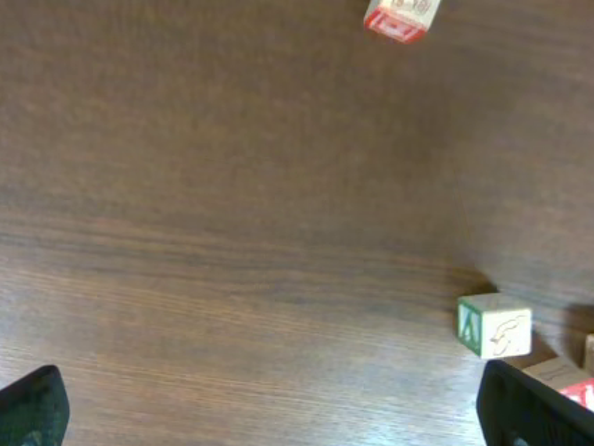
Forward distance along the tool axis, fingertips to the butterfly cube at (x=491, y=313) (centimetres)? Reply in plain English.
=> 14.3 cm from the fingertips.
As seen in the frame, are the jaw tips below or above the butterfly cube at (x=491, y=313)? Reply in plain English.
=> The jaw tips appear below the butterfly cube at (x=491, y=313) in the frame.
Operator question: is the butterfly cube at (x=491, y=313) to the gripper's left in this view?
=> No
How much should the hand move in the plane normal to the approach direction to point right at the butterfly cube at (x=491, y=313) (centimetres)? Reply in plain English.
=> Go 12.7 cm right and 8.7 cm down.
